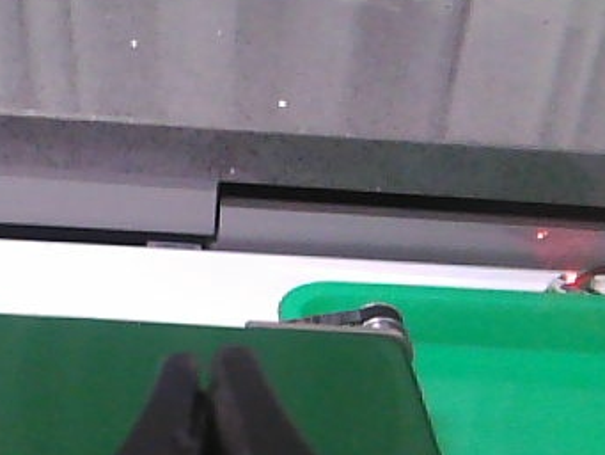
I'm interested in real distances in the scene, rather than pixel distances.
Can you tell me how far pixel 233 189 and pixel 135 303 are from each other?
0.114m

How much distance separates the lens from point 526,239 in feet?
2.106

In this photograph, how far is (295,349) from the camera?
1.338ft

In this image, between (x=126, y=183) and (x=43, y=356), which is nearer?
(x=43, y=356)

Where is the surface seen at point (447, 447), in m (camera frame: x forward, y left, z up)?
(0.473, -0.074, -0.113)

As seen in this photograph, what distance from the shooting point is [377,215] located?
2.053 feet

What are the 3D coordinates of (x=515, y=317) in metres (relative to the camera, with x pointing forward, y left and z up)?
(0.545, -0.126, -0.053)

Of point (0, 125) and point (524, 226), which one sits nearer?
point (0, 125)

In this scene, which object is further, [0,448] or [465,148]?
[465,148]

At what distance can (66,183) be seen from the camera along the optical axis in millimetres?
587

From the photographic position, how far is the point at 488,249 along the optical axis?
645mm

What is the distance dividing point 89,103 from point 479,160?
265mm

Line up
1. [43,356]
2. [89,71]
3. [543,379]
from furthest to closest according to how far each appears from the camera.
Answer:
[89,71] > [543,379] > [43,356]

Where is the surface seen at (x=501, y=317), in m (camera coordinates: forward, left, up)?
(0.544, -0.117, -0.053)

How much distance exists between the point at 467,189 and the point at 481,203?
3.7 centimetres

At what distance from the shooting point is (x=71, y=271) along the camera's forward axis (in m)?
0.575

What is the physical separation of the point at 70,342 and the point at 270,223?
9.94 inches

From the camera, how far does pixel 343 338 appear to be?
16.55 inches

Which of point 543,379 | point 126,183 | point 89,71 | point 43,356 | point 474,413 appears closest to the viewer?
point 43,356

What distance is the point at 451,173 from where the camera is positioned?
23.65 inches

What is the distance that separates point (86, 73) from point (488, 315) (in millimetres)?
327

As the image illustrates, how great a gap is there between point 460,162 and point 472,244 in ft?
0.237

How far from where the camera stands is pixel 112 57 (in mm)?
666
